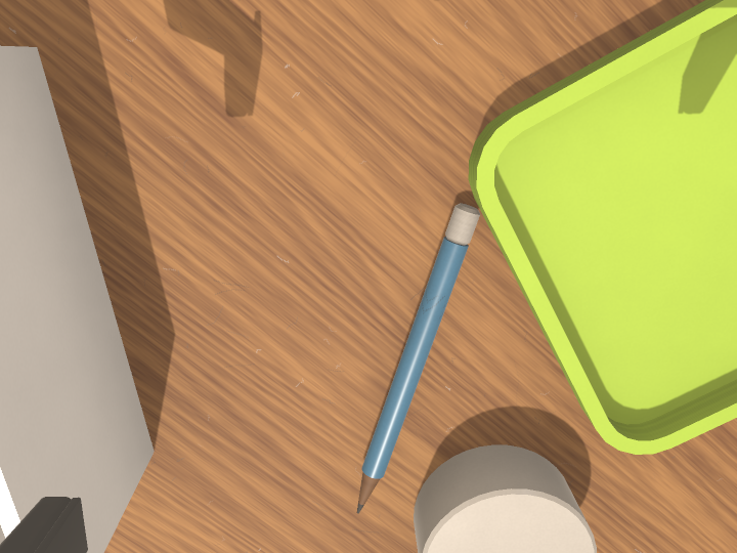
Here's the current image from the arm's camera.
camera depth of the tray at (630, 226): 0.195 metres.
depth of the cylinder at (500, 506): 0.195 metres.
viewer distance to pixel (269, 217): 0.194 metres.
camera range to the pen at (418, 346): 0.199 metres.
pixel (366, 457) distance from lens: 0.213 metres.
